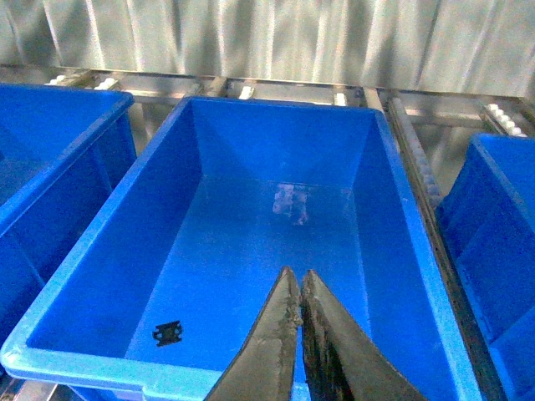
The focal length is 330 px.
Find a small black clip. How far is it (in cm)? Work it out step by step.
Position in the image: (168, 332)
Endpoints: (153, 338), (182, 329)
Span in pixels = √((182 − 153)² + (338 − 329)²) = 30 px
True span ≈ 3.8 cm
Distance = focal length × true span ÷ span in pixels = 330 × 3.8 ÷ 30 = 41.8 cm
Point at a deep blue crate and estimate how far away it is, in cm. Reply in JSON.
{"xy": [101, 251], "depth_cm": 34.9}
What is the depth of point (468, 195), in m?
0.510
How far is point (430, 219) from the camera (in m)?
0.580
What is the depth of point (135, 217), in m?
0.425
